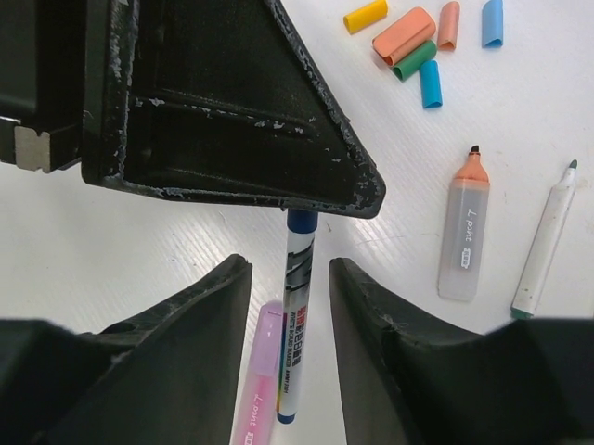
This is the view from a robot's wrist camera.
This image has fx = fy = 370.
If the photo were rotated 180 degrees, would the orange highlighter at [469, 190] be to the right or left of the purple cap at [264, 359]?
left

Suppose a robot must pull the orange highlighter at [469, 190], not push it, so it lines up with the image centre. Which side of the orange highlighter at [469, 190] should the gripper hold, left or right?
left

